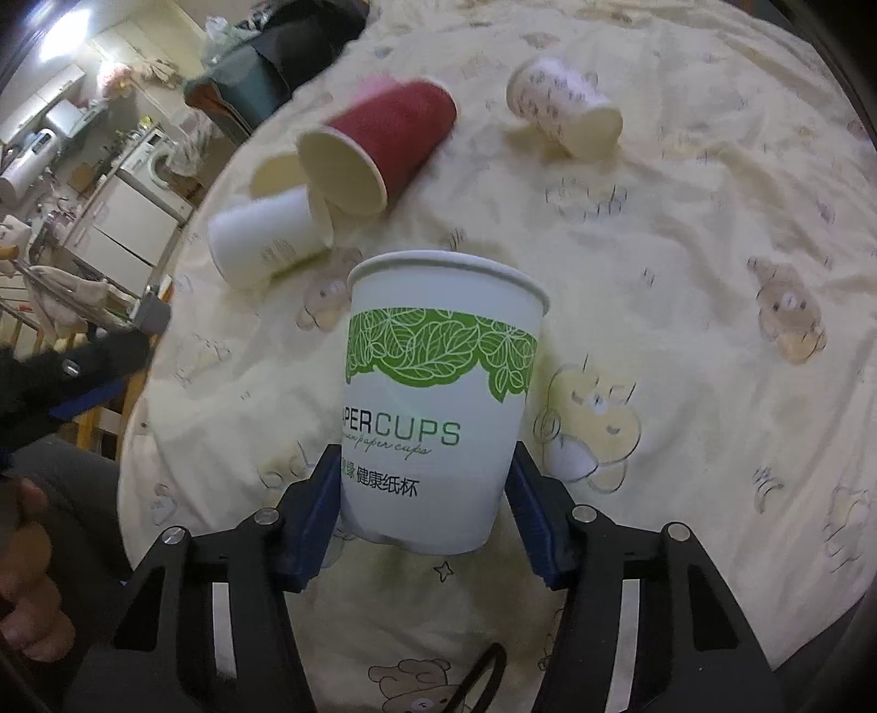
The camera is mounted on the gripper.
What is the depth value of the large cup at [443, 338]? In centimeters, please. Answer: 8.6 cm
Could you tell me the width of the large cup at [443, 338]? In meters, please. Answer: 0.053 m
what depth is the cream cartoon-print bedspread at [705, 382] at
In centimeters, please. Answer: 11.2 cm
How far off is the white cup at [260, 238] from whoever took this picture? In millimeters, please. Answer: 203 mm
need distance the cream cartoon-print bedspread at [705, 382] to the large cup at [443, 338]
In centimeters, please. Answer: 12.3 cm
